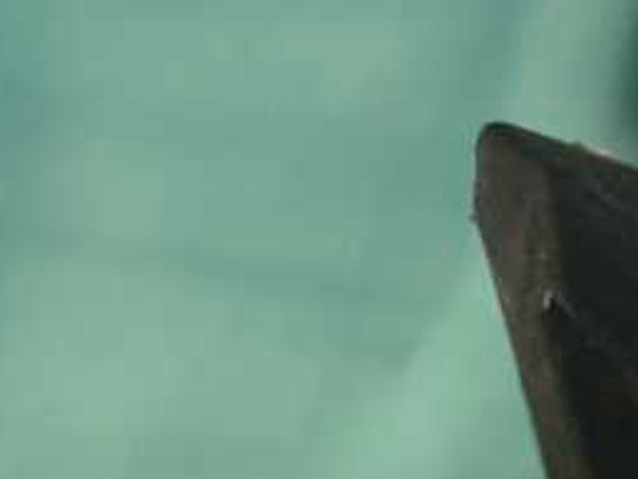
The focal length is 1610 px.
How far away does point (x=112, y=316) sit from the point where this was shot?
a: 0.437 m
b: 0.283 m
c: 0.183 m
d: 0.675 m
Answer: a: 0.437 m
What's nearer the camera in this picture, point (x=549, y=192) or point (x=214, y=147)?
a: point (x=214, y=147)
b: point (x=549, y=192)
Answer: b: point (x=549, y=192)
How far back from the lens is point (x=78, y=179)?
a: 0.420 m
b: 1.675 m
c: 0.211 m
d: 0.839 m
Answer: a: 0.420 m
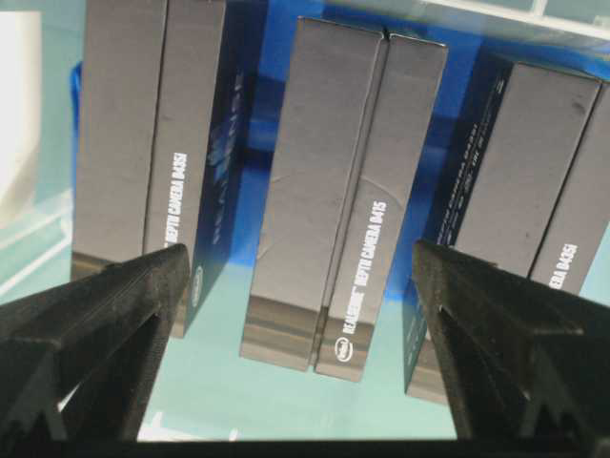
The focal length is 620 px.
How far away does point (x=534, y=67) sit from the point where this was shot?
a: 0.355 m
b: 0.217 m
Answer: b: 0.217 m
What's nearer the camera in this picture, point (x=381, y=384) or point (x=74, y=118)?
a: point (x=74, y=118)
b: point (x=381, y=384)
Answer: a: point (x=74, y=118)
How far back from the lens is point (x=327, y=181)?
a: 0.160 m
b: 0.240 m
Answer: b: 0.240 m
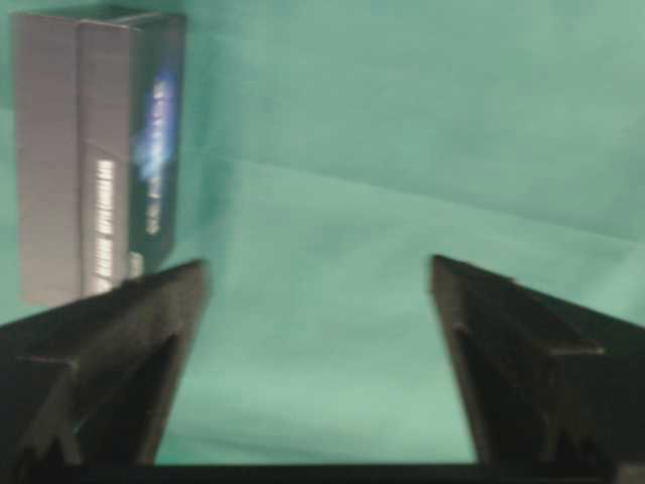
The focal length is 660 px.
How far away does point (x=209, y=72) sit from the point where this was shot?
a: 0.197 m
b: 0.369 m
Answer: b: 0.369 m
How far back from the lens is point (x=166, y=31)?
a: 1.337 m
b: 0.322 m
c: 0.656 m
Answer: b: 0.322 m
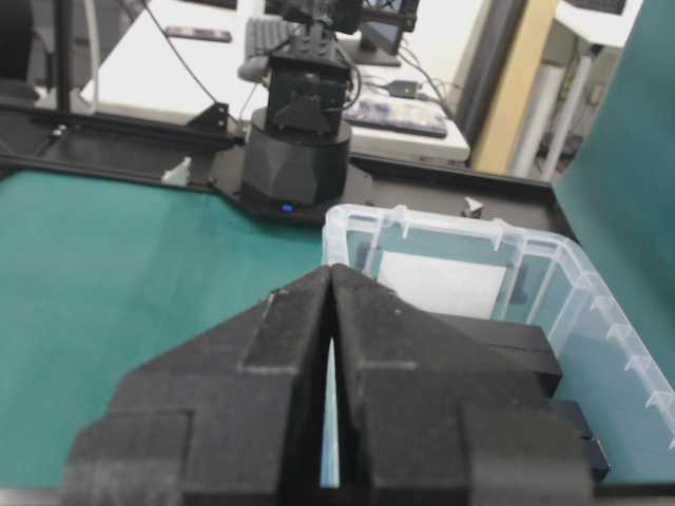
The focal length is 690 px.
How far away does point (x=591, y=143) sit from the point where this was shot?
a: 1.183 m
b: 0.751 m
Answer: b: 0.751 m
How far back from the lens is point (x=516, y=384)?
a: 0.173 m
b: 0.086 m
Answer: b: 0.086 m
